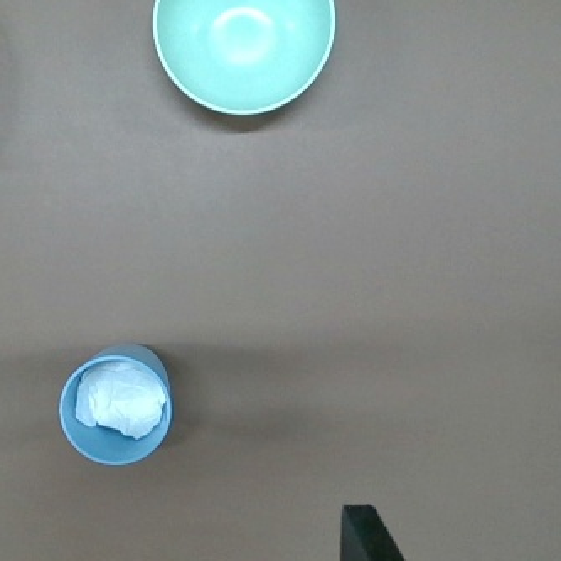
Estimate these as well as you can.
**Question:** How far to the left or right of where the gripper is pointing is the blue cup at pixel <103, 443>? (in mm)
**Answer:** Left 57 millimetres.

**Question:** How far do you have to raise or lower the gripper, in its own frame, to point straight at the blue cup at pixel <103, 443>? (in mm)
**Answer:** Down 94 millimetres.

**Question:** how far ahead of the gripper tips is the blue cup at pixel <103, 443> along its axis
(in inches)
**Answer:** Approximately 12.5 inches.

